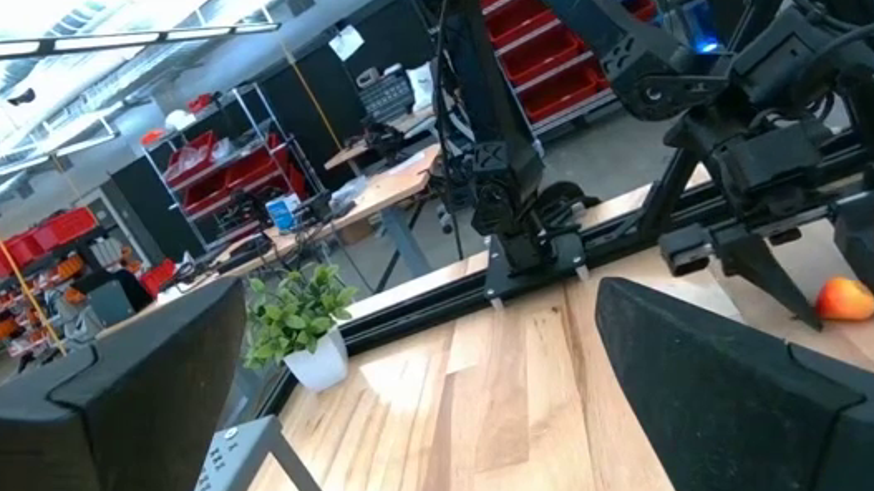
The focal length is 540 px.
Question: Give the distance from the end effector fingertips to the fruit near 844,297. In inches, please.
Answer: 16.3 inches

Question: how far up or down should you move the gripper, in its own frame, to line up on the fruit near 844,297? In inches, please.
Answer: 5.0 inches down

